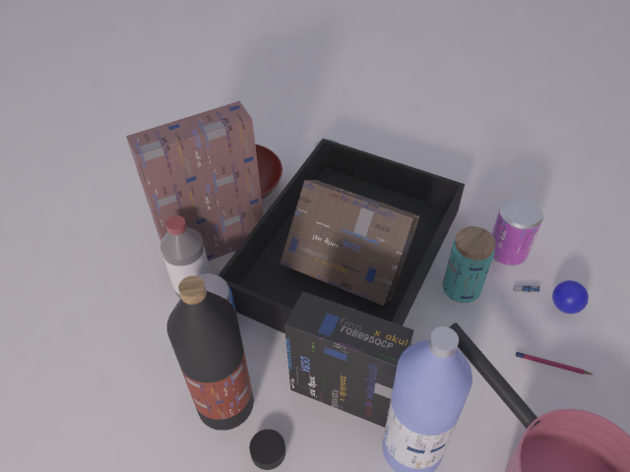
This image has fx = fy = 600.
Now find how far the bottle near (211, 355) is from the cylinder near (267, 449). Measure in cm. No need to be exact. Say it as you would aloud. twenty-one centimetres
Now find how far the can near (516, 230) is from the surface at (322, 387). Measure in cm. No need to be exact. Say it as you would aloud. forty-three centimetres
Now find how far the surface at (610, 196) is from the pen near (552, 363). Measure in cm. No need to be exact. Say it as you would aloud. forty-four centimetres
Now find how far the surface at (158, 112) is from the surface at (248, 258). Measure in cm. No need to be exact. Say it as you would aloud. fifty-three centimetres
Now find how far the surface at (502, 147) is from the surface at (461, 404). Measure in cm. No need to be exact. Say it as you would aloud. seventy-seven centimetres
